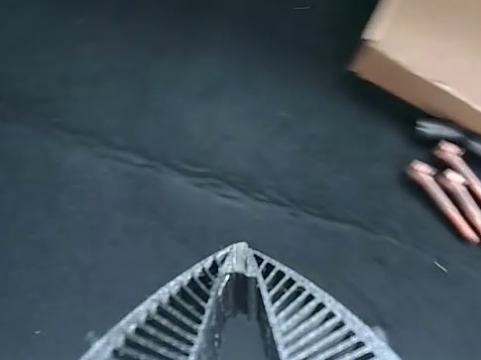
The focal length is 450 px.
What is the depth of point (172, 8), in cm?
35.2
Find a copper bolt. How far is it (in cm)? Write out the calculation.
Location: (420, 173)
Opposite edges: (411, 162), (475, 232)
Apparent span = √((475 - 411)² + (232 - 162)²) = 95 px
True span ≈ 7.4 cm
Distance from the camera = focal length × true span / apparent span = 450 × 7.4 / 95 = 35.1 cm
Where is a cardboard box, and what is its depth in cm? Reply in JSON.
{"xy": [475, 44], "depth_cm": 37.9}
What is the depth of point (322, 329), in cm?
9.5
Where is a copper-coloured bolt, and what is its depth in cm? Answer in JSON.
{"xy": [450, 179], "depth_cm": 35.0}
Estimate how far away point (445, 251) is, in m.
0.34
